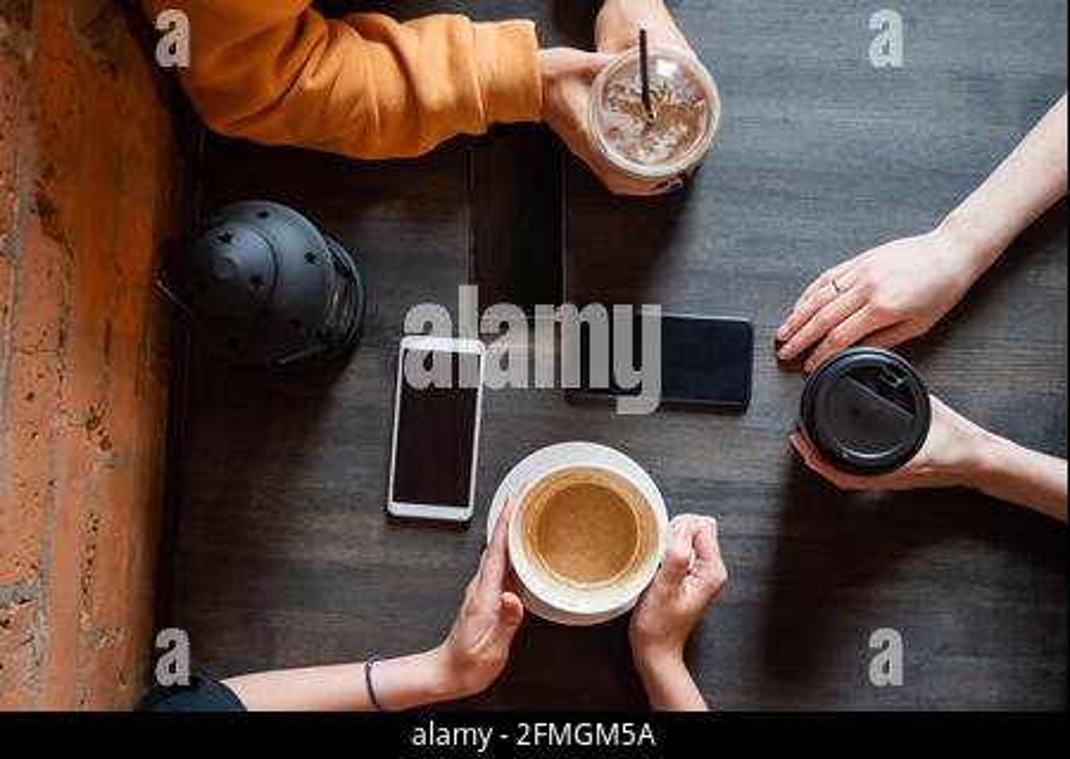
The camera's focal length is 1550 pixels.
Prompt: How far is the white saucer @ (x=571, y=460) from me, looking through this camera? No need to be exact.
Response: 1.2 meters

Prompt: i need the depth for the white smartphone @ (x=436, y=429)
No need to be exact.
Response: 1.2 meters

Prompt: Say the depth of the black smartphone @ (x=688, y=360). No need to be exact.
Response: 1.2 meters

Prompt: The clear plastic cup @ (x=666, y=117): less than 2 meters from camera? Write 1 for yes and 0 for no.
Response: 1

